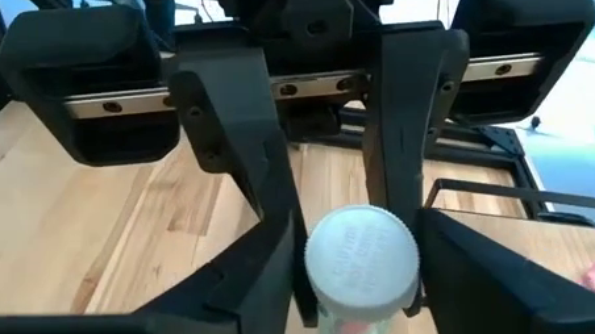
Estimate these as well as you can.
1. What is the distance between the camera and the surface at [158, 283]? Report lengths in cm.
43.4
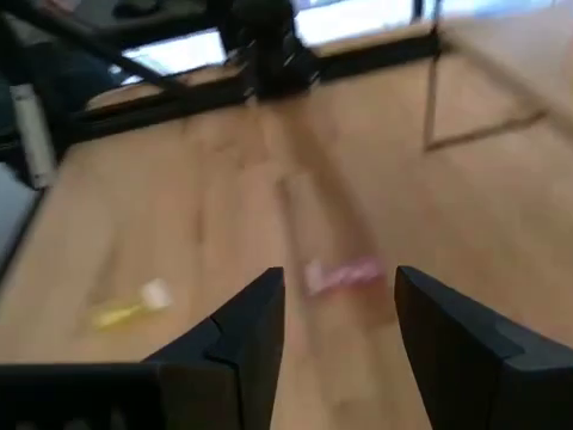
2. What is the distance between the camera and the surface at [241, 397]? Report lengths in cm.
6.3
